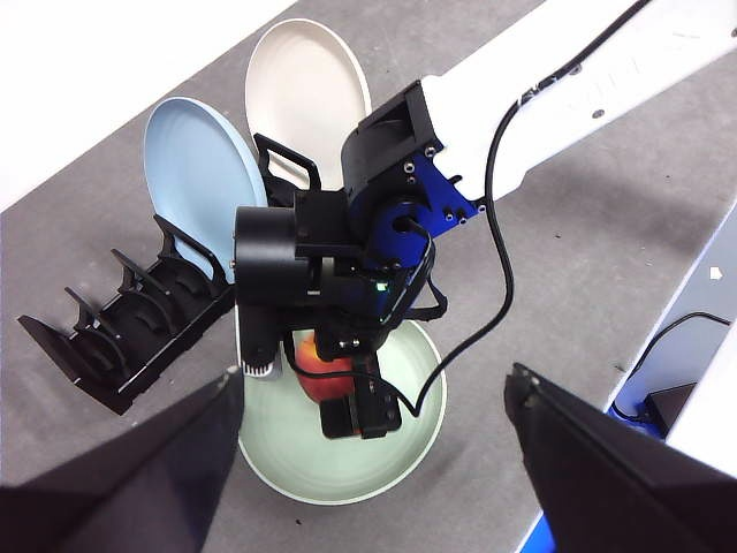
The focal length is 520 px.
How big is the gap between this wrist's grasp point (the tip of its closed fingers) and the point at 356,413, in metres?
0.281

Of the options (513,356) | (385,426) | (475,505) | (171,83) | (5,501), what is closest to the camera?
(5,501)

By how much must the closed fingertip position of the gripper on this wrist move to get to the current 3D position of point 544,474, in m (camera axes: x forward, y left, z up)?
(-0.022, -0.035, -0.015)

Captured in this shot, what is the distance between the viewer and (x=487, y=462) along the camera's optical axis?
0.460 meters

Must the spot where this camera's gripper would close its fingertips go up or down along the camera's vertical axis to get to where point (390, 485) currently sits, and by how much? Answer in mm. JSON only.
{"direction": "down", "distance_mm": 148}

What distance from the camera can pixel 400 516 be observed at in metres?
0.445

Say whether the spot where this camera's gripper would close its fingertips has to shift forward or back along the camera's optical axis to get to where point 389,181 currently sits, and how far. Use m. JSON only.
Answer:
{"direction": "forward", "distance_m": 0.150}

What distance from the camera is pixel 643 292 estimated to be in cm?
53.2

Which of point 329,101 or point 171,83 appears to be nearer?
point 329,101

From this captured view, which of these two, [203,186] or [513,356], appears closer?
[513,356]

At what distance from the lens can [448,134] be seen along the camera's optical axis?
27.8 centimetres

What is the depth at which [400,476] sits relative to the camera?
1.454 ft

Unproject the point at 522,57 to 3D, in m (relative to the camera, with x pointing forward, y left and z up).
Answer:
(0.276, -0.076, 0.116)

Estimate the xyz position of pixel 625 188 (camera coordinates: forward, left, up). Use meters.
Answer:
(0.612, -0.289, 0.104)

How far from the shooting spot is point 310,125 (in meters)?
0.640

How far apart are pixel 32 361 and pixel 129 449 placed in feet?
2.028

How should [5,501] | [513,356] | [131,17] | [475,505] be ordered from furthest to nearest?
[131,17] > [513,356] > [475,505] > [5,501]

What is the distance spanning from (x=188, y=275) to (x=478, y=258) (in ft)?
1.096

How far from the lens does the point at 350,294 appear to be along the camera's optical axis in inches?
12.72

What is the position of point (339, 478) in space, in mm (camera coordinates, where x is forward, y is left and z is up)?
(465, 34, -179)

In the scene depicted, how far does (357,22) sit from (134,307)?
606 mm

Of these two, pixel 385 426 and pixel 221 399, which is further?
pixel 385 426

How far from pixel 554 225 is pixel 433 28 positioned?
44.7cm

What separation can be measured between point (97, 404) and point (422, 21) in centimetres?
74.1

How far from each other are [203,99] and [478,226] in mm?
503

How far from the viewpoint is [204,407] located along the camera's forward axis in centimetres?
10.6

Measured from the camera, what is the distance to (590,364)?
1.630 ft
